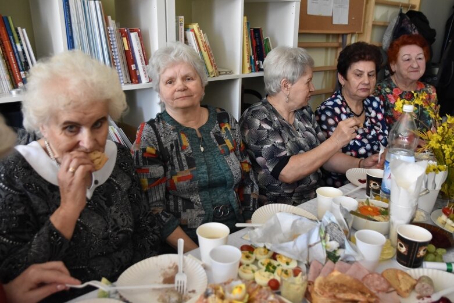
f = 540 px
1. Next: the plastic water bottle or the white paper plate at 157,275, which is closer to the camera?
the white paper plate
2. Next: the point at 74,95 or the point at 367,72, which is closer to the camera?
the point at 74,95
3. Next: the point at 201,194 or the white napkin at 406,181, which is closer to the camera?
the white napkin at 406,181
4. How far into the scene is the point at 287,242, counting from the camera in meters?
1.12 m
5. Estimate how far the white paper plate at 157,275 lies from the plastic water bottle at 400,145 in the physical scene. (Unit: meters)
0.91 m
6. In three-dimensional space, how far apart are the point at 201,194 and the white napkin at 406,181 in meters?
0.58 m
